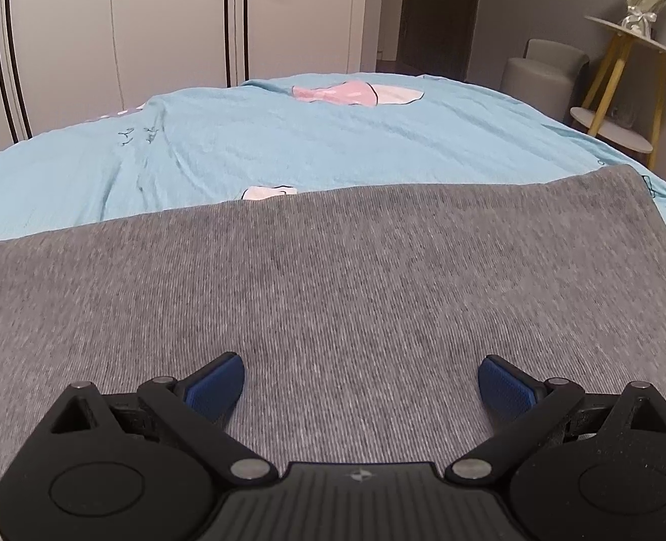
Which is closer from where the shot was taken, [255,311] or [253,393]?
[253,393]

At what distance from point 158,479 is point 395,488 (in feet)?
0.13

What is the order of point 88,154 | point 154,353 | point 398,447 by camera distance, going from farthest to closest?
point 88,154
point 154,353
point 398,447

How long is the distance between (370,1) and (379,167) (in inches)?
45.42

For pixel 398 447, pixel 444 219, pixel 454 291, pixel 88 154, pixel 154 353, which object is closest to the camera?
pixel 398 447

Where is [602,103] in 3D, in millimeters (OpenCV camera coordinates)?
(897, -573, 934)

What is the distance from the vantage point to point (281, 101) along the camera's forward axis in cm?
38.5

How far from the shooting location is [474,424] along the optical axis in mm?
123

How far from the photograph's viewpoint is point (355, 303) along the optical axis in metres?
0.16

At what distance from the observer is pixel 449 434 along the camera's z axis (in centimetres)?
12.1

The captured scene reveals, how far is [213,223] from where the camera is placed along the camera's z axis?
7.27 inches

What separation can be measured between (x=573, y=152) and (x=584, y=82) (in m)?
1.44

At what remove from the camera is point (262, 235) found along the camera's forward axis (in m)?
0.18

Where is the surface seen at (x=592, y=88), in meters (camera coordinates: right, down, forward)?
(1.044, -0.757, 1.133)

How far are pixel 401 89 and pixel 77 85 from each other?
1.11 metres

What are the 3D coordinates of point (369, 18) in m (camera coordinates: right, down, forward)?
(0.109, -0.870, 1.087)

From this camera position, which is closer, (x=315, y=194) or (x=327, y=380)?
(x=327, y=380)

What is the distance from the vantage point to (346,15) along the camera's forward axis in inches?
41.47

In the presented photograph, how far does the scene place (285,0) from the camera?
0.96m

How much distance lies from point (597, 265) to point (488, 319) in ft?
0.27

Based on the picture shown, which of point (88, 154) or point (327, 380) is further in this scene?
point (88, 154)

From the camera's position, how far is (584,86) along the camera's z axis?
1.21 meters

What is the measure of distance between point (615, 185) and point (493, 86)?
2119 millimetres
